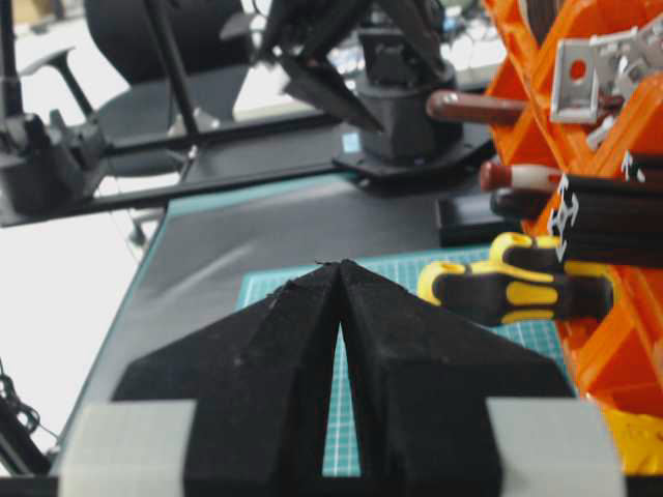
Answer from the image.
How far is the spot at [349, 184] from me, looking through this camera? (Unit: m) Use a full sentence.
Looking through the camera, the spot at [349, 184] is about 0.760 m away.
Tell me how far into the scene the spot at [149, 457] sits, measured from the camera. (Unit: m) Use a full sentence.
The distance from the camera to the spot at [149, 457] is 0.064 m.
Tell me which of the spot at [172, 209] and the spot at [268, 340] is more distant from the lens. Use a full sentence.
Looking at the spot at [172, 209] and the spot at [268, 340], the one further back is the spot at [172, 209].
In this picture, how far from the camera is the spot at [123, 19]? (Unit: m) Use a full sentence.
The spot at [123, 19] appears at a camera distance of 1.860 m.
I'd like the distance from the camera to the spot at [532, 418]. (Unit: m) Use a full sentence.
The photo places the spot at [532, 418] at a depth of 0.069 m.
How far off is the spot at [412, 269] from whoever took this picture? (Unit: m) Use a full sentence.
The range from the camera to the spot at [412, 269] is 0.608 m.
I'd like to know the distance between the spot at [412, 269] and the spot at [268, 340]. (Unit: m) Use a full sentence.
The actual distance between the spot at [412, 269] and the spot at [268, 340] is close to 0.524 m.
